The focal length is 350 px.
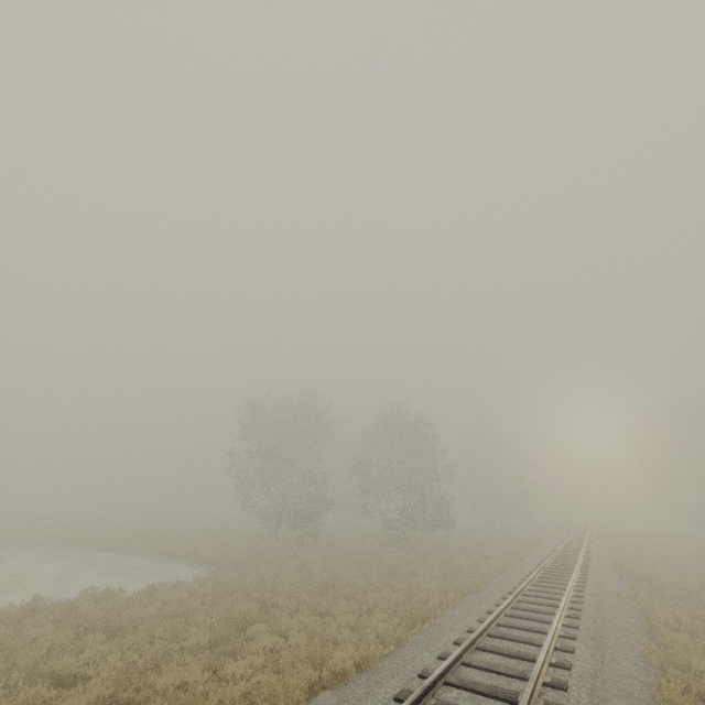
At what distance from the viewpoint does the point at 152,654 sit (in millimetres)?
7914

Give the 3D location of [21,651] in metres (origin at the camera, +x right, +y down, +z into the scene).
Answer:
(-8.10, 7.32, 8.62)

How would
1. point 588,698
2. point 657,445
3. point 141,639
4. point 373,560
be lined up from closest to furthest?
point 588,698, point 141,639, point 373,560, point 657,445

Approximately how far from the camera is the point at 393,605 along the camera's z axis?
13.6 meters

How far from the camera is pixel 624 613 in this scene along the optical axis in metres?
12.3

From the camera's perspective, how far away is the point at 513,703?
609 cm

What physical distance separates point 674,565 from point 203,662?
28898 millimetres

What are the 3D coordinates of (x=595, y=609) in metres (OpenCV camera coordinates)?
(8.28, 8.77, 12.02)

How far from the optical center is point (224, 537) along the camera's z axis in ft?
107

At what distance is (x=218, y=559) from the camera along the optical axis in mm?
23781

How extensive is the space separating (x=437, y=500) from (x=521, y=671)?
98.8ft

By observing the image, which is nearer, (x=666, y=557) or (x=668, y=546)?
(x=666, y=557)

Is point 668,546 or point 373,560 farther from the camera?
point 668,546

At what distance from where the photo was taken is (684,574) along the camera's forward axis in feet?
62.8

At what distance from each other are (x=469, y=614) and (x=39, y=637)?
12.7 metres

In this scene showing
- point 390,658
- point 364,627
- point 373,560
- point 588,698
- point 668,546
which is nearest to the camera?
point 588,698

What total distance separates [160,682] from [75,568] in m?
19.9

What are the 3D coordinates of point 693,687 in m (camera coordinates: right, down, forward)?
(7.13, 7.01, 7.37)

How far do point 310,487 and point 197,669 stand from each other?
24.8 meters

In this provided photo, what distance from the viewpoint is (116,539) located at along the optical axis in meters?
30.2

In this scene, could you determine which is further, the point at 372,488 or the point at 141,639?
the point at 372,488
